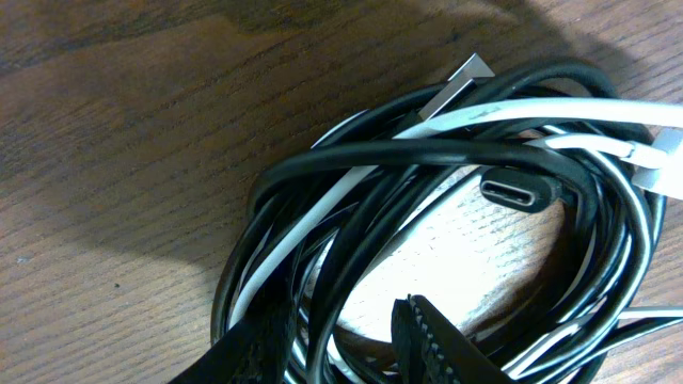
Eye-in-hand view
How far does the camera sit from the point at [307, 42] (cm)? I'd estimate 8.4 centimeters.
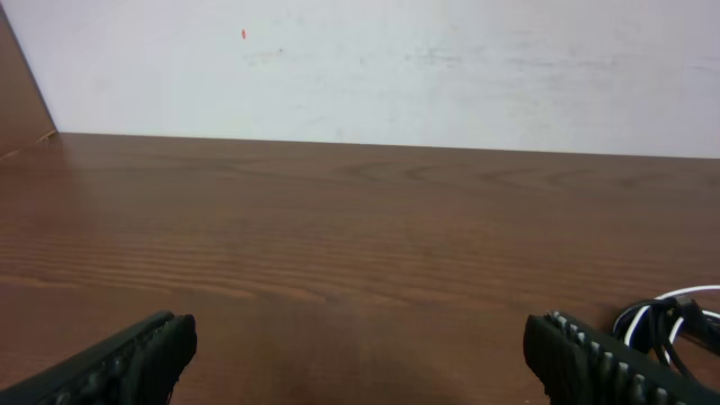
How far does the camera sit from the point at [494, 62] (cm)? I'd estimate 54.8 centimeters.
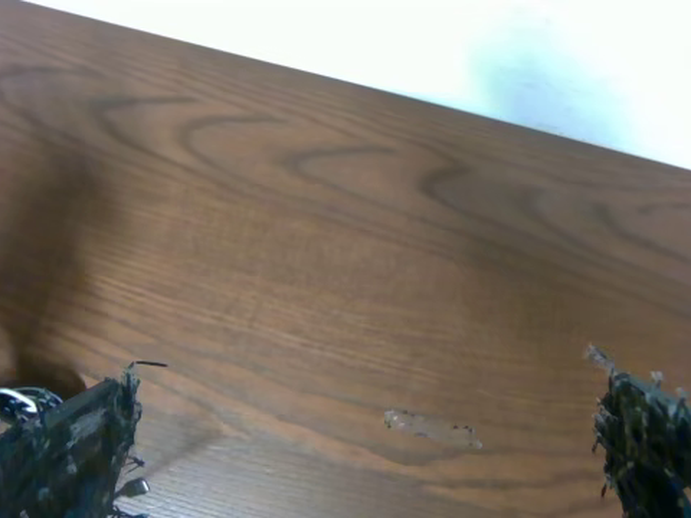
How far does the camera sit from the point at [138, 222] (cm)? I'd estimate 42.9 centimeters.
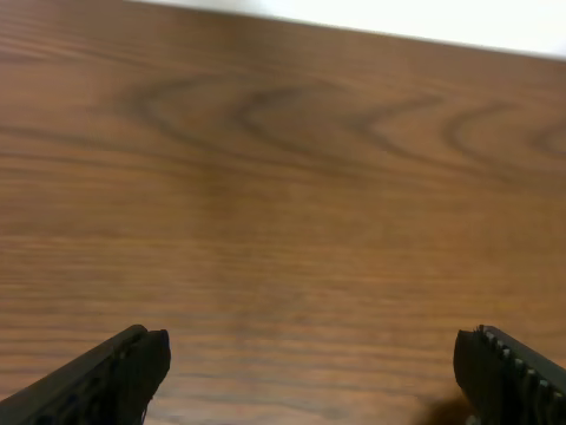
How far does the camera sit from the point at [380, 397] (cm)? I'd estimate 30.6 centimeters.
